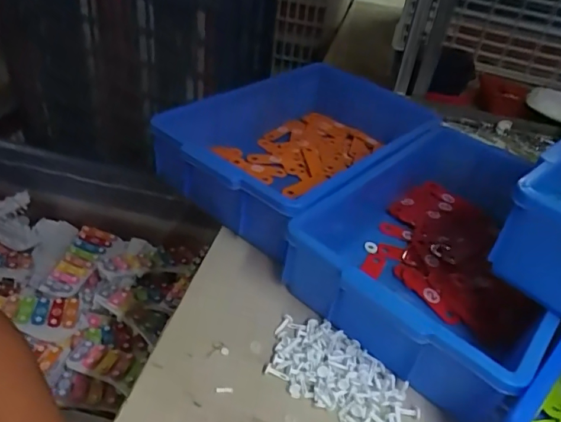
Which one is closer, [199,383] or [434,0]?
[199,383]

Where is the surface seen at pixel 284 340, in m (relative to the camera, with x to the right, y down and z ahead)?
(0.004, 0.128, 0.457)

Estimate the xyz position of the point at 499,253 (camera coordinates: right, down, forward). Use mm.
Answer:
(196, 38, 414)

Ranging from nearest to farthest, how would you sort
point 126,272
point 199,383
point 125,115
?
point 199,383
point 126,272
point 125,115

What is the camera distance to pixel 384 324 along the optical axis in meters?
0.413

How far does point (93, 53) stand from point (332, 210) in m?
0.856

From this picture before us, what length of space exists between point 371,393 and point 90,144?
3.614ft

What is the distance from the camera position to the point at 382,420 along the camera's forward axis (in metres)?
0.408

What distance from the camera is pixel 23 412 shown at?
0.316 m

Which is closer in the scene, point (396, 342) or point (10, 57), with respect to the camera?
point (396, 342)

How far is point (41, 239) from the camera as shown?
113.5 cm

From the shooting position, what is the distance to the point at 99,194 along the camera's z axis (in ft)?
3.786

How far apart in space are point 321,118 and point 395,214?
0.232 metres

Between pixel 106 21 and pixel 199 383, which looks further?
pixel 106 21

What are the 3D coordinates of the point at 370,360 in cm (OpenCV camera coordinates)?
(8.7, 14.5, 45.1)

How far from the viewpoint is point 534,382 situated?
352 mm

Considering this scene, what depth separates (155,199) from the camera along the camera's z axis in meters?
1.127

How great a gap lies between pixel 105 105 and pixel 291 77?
64.7 cm

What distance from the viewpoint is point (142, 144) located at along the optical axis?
119.3cm

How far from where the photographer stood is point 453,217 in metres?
0.640

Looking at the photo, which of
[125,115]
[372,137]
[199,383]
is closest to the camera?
[199,383]

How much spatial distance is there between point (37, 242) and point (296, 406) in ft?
3.089

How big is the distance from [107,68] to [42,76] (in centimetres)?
22.8
